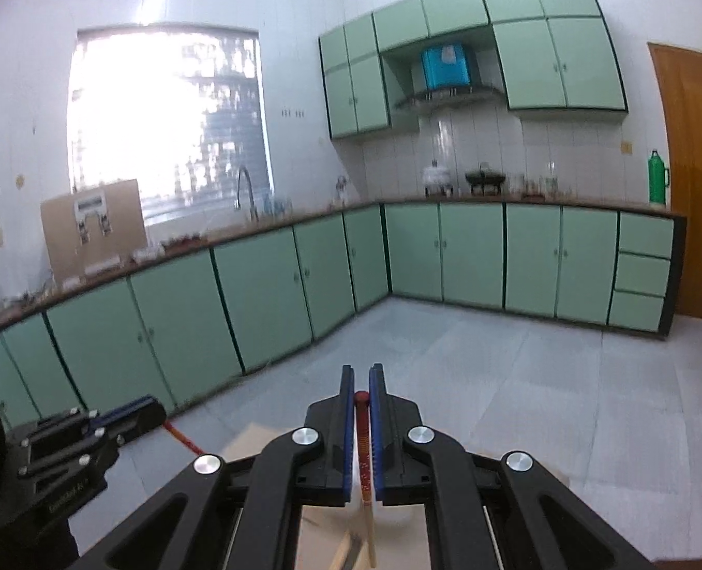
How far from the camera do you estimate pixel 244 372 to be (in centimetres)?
160.0

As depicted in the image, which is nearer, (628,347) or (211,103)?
(628,347)

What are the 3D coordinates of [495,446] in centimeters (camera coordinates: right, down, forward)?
(52.4, 58.7, 96.6)

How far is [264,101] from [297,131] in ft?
1.227

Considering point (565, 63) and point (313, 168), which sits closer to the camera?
point (565, 63)

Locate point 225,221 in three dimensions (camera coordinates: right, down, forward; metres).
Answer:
(-0.830, -0.424, 1.966)

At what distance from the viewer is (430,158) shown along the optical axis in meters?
2.492

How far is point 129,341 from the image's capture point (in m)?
1.121

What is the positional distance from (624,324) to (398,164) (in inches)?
88.07

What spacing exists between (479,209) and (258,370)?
163.8 centimetres

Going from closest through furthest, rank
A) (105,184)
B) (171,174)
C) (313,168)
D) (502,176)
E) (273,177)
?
(105,184) < (171,174) < (502,176) < (273,177) < (313,168)

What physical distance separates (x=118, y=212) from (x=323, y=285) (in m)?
1.248

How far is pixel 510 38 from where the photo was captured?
4.378 feet

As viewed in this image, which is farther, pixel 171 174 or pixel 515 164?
pixel 515 164

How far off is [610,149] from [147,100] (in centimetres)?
302.9

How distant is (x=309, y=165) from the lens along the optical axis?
2.436 m

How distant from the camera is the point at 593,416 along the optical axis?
93.5 cm

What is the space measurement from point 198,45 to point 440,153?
207.4cm

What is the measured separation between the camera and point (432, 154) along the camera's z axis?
8.091 feet

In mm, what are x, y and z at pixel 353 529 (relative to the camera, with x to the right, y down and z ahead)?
(0, 327, 334)

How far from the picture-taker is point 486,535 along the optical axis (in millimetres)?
40

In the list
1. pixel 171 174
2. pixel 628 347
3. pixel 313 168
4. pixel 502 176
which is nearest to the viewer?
pixel 628 347

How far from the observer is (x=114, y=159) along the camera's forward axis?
133.4cm
